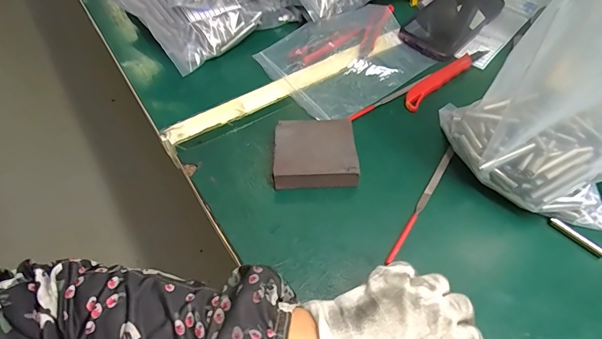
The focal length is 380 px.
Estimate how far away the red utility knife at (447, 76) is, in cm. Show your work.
Edges: (409, 111), (484, 50)
True span across the line of sight ≈ 11.8 cm
Span in pixels = √((484 - 409)² + (111 - 50)²) = 97 px
Depth = focal length · true span / span in pixels = 380 · 11.8 / 97 = 46.2 cm
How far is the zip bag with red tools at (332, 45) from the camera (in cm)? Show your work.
Edges: (271, 79), (389, 8)
True span across the line of sight ≈ 17.6 cm
Span in pixels = √((389 - 271)² + (79 - 8)²) = 138 px
Depth = focal length · true span / span in pixels = 380 · 17.6 / 138 = 48.5 cm
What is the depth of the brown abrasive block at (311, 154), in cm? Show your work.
Edges: (273, 154), (357, 154)
True span across the line of sight ≈ 8.5 cm
Span in pixels = 357 - 273 = 84 px
Depth = focal length · true span / span in pixels = 380 · 8.5 / 84 = 38.5 cm
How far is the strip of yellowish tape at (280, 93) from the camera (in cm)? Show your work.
Edges: (163, 140), (397, 38)
True span across the line of sight ≈ 30.9 cm
Span in pixels = √((397 - 163)² + (140 - 38)²) = 255 px
Depth = focal length · true span / span in pixels = 380 · 30.9 / 255 = 46.0 cm
